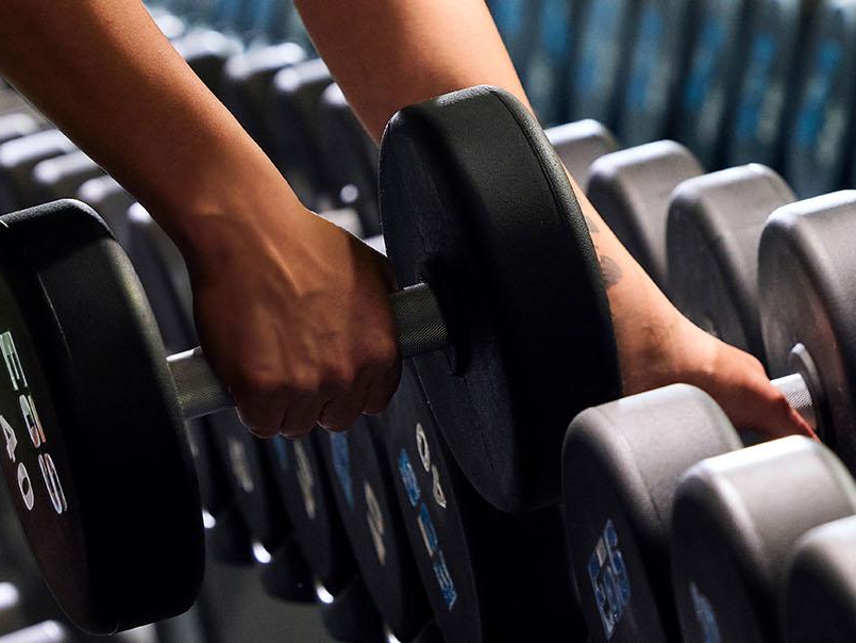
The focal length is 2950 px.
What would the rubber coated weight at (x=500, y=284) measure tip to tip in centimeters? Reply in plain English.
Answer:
The true length of the rubber coated weight at (x=500, y=284), not its pixel size, is 16.8 centimeters.
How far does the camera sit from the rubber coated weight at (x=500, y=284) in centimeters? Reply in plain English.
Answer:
The distance between the camera and the rubber coated weight at (x=500, y=284) comes out to 116.2 centimeters.
